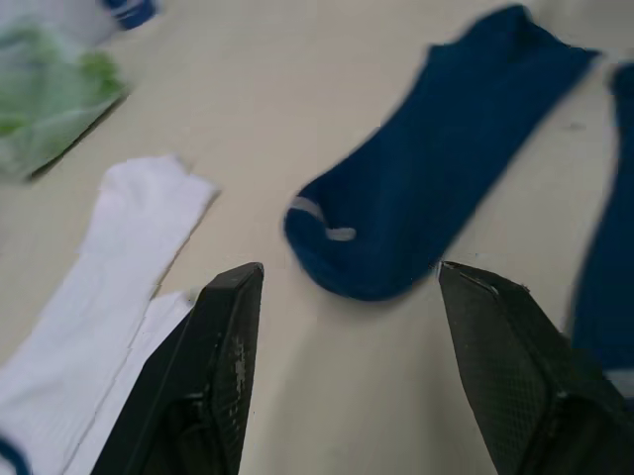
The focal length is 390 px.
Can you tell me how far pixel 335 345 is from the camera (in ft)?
0.491

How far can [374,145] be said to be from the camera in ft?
0.703

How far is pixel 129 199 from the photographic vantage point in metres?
0.284

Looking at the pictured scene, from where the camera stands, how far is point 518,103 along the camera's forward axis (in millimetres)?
203

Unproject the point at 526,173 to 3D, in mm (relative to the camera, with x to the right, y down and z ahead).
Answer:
(97, -28, 176)

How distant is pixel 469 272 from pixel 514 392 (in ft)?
0.093

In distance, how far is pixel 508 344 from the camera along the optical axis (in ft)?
0.217

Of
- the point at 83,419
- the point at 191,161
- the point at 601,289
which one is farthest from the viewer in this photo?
the point at 191,161

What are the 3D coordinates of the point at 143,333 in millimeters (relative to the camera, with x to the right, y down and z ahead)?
(-86, 50, 196)

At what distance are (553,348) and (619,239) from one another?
4.39 inches

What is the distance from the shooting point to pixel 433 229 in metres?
0.172

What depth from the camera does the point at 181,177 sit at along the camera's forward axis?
27.6 cm

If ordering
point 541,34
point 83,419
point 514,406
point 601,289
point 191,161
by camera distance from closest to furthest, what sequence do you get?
point 514,406 → point 601,289 → point 83,419 → point 541,34 → point 191,161

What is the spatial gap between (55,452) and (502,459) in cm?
18.9

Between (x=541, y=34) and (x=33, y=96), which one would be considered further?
(x=33, y=96)

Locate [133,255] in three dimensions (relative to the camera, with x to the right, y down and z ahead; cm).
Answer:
(-11.3, 1.3, 24.5)

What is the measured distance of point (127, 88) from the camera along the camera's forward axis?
449mm

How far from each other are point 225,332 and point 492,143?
175 millimetres

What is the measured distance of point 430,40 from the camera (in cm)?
27.5

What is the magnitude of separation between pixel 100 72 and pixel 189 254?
26.8 cm

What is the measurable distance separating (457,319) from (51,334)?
23.3 cm

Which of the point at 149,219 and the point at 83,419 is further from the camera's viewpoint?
the point at 149,219

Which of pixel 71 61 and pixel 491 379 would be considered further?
pixel 71 61
